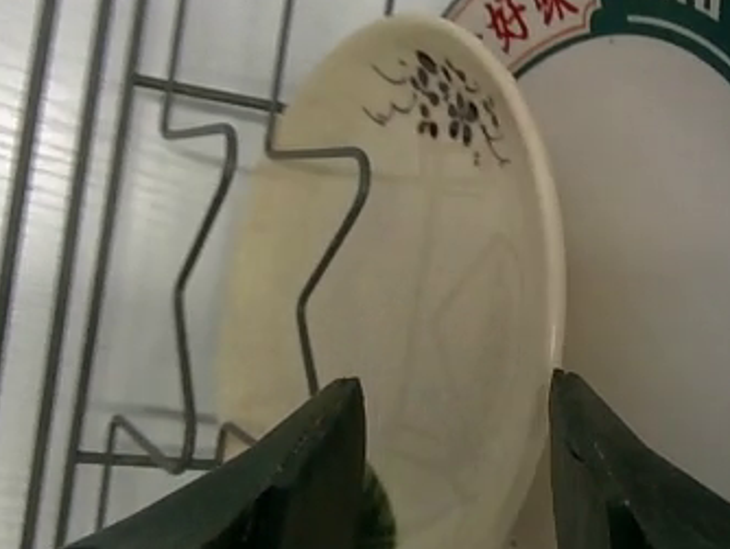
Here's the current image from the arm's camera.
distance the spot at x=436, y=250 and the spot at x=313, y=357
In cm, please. 5.0 centimeters
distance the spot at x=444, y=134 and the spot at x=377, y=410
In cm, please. 6.4 centimeters
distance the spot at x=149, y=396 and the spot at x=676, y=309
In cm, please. 17.5 centimeters
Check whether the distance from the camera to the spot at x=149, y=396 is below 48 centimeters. yes
